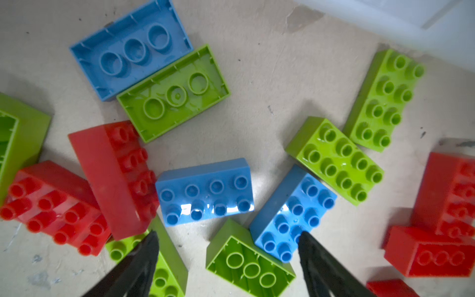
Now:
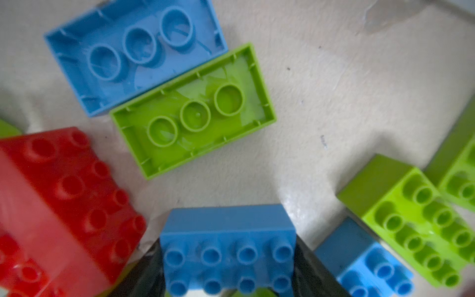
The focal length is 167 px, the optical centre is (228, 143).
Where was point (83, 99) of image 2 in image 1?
[97, 89]
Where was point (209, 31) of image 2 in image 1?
[180, 38]
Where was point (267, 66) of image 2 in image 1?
[224, 59]
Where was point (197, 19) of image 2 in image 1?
[172, 30]
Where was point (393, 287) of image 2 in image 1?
[321, 203]
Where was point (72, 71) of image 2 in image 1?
[88, 71]
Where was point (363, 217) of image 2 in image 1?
[297, 157]
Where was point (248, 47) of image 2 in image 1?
[206, 47]
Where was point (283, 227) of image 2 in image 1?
[241, 167]
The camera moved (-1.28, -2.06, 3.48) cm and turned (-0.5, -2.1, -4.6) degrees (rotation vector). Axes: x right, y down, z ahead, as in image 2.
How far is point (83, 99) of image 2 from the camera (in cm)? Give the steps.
In image 1: (97, 89)
Lens distortion: small
Corrected for the turn = (97, 89) rotated by (0.5, 2.1, 4.6) degrees = (111, 79)
Parallax in x = 111 − 83 = 28 px
Pixels from centre = 111 − 228 = -117 px
Depth = (focal length × move right − pixels from centre × move ahead) / parallax = (167 × (-1.28) − (-117) × 3.48) / 28 = (-213.76 − (-407.16)) / 28 = 193.4 / 28 = 6.9 cm
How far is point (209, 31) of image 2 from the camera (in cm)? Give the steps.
In image 1: (180, 38)
Lens distortion: small, but non-square pixels can throw off triangulation
Estimated depth ≈ 7.1 cm
